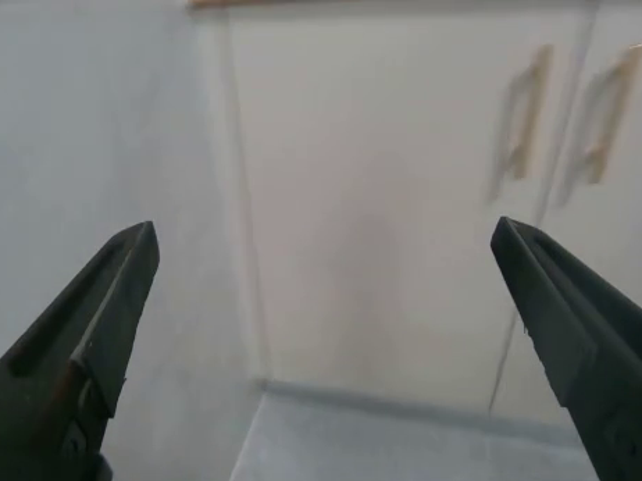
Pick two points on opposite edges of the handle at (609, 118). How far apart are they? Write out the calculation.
Real size ≈ 14.0 cm
Edges: (590, 179), (633, 47)
Size in pixels = √((633 - 590)² + (179 - 47)²) = 139 px
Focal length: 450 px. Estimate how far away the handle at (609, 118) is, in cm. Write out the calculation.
Distance from the camera = focal length · real size / size in pixels = 450 · 14.0 / 139 = 45.3 cm
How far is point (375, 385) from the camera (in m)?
0.77
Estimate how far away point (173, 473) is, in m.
0.61
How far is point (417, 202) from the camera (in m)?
0.58
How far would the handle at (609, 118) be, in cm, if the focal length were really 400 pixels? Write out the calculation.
Distance from the camera = focal length · real size / size in pixels = 400 · 14.0 / 139 = 40.3 cm
